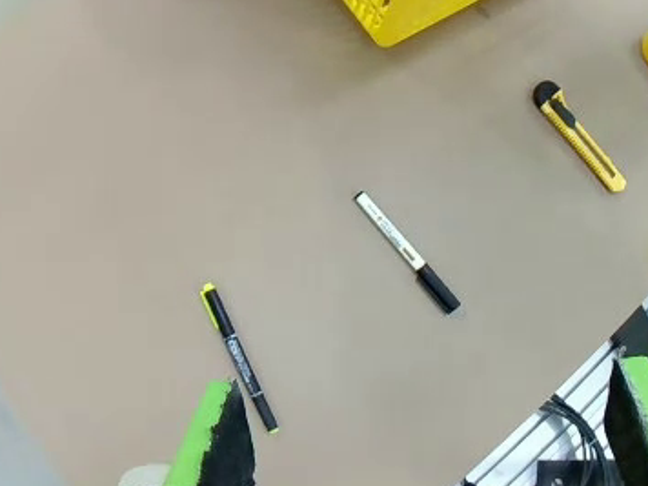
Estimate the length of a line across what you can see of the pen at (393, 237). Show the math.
Actual span ≈ 13.7 cm
Edges: (358, 194), (454, 311)
Apparent span = √((454 − 358)² + (311 − 194)²) = 151 px
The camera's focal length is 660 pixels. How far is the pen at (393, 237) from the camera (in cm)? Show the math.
Distance from the camera = focal length × actual span ÷ apparent span = 660 × 13.7 ÷ 151 = 59.9 cm
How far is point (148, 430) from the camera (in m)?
0.486
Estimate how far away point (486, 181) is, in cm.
64.6
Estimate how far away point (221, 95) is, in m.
0.593
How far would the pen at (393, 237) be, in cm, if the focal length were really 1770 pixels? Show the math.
Distance from the camera = focal length × actual span ÷ apparent span = 1770 × 13.7 ÷ 151 = 160.6 cm
